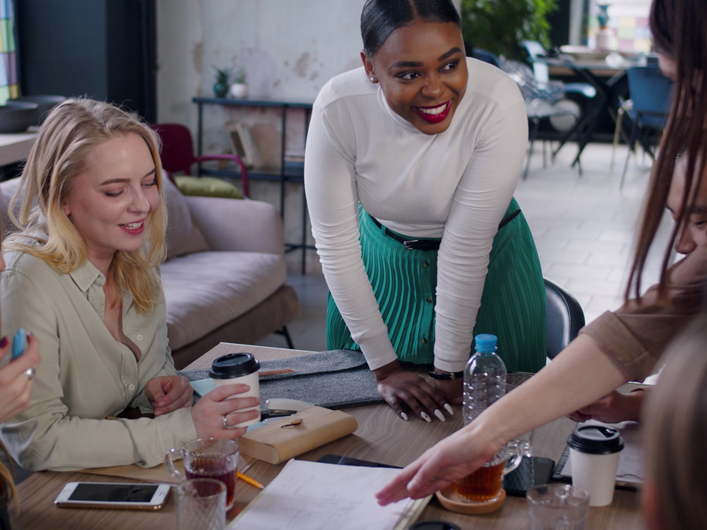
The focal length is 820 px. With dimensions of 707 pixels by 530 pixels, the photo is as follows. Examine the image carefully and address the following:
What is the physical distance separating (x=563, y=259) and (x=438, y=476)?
4.38 meters

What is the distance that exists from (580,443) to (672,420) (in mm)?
607

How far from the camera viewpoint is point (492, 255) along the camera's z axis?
5.94 feet

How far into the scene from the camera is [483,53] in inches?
287

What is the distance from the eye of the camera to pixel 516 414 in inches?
44.0

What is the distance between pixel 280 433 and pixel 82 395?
40 cm

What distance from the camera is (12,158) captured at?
3.62 metres

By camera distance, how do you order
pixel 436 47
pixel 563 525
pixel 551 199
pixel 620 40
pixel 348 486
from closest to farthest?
pixel 563 525, pixel 348 486, pixel 436 47, pixel 551 199, pixel 620 40

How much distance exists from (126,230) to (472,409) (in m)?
0.73

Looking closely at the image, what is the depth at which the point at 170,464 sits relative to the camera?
119cm

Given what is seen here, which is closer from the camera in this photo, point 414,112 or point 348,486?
point 348,486

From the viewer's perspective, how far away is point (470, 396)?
1.54 metres

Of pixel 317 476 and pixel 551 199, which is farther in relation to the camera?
pixel 551 199

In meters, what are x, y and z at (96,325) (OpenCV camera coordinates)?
(-0.47, 0.11, 1.48)

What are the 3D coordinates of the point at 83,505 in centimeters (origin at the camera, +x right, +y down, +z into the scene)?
(-38, 34, 115)

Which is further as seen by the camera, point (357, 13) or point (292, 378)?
point (357, 13)

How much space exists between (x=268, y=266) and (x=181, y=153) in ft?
4.23

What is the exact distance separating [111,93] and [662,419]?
4.41 meters

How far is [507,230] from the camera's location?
1.81 meters

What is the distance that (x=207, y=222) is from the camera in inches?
152

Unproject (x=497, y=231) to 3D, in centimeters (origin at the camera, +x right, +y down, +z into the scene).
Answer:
(32, -7, 179)

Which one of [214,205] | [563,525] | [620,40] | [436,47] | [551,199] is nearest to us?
[563,525]

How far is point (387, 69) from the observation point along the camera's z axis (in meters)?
1.57
